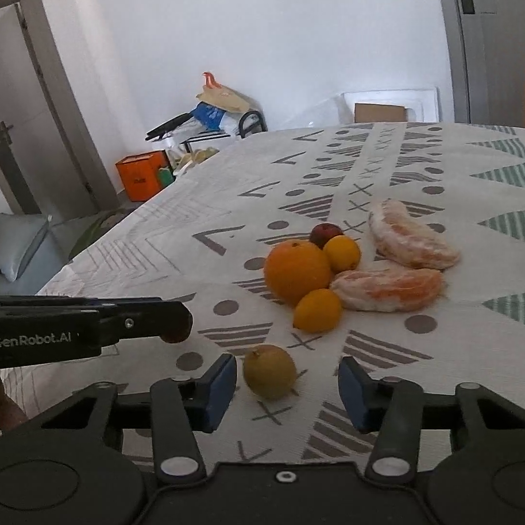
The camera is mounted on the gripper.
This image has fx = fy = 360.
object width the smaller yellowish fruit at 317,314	3 centimetres.
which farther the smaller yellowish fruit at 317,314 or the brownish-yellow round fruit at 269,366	The smaller yellowish fruit.
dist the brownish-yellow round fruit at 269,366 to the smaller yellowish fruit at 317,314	5 centimetres.
